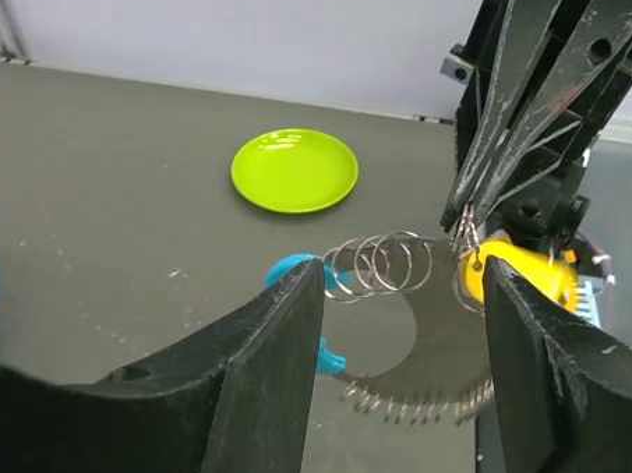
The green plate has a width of 15.4cm.
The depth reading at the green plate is 67.7cm.
